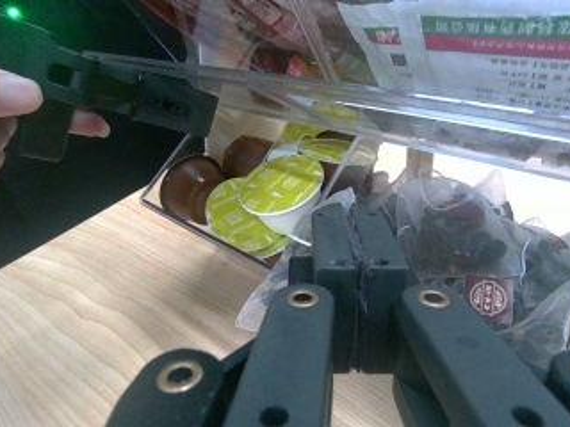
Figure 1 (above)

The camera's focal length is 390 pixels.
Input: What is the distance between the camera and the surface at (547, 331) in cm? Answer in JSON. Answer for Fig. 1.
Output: {"result_cm": 14.1}
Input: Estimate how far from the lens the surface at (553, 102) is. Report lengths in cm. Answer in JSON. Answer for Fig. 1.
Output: {"result_cm": 12.4}
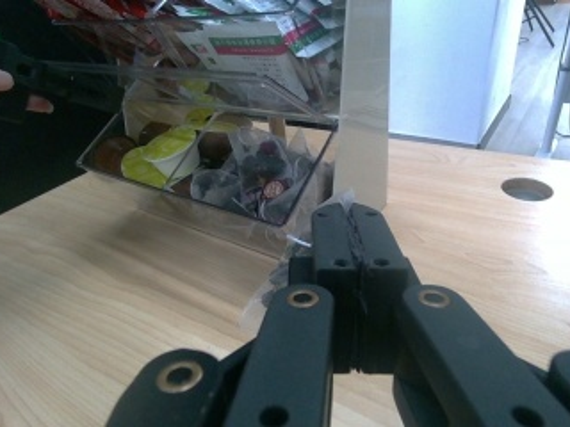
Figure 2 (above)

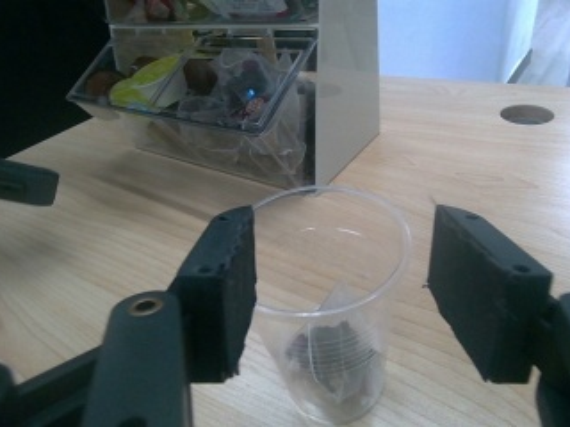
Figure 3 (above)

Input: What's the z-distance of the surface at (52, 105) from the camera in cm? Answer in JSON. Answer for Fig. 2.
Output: {"result_cm": 34.2}
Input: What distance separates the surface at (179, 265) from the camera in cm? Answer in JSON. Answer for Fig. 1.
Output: {"result_cm": 33.2}
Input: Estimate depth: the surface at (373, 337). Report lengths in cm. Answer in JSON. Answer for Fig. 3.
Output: {"result_cm": 14.0}
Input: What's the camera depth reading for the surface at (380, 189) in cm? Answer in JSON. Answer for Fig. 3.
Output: {"result_cm": 32.3}
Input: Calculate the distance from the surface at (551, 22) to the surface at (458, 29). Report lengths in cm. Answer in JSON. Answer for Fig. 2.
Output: {"result_cm": 306.0}
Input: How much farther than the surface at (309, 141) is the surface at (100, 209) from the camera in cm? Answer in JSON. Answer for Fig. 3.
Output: {"result_cm": 5.6}
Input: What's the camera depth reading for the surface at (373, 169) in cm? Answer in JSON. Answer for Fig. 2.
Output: {"result_cm": 35.5}
